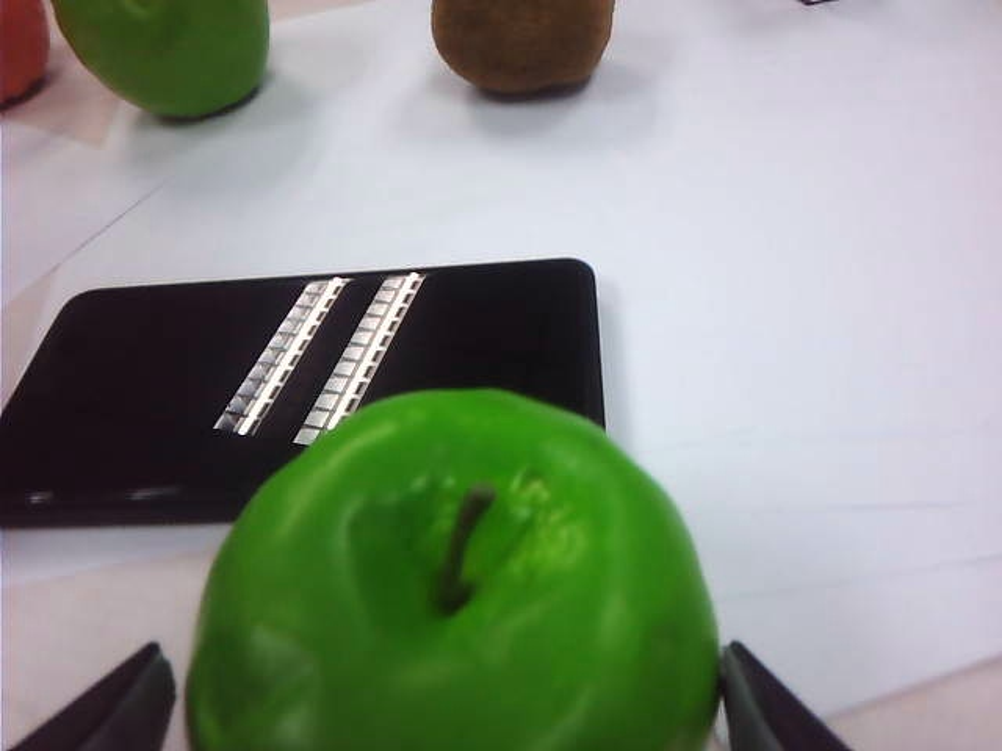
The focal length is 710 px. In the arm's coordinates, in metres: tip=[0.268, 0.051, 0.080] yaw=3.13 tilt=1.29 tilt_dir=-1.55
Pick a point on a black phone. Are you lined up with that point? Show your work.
Black phone: pixel (299, 382)
Spot straight below the gripper: (443, 650)
Error right in the image ≈ -0.055 m
Error up in the image ≈ 0.090 m
Image right, in the arm's axes = (cos(yaw), sin(yaw)) = (cos(3.13), sin(3.13)) = (-1.000, 0.012)
Image up, in the arm's axes = (-sin(yaw), cos(yaw)) = (-0.012, -1.000)
Move = error right × image right + error up × image up = -0.055 × (-1.000, 0.012) + 0.090 × (-0.012, -1.000) = (0.054, -0.091) m
Goal = tip + move = (0.268, 0.051) + (0.054, -0.091) = (0.322, -0.040) m
Distance to move = √(0.054² + (-0.091)²) = 0.106 m
Lined up (within 0.02 m)? 0.106 ≥ 0.02, so no
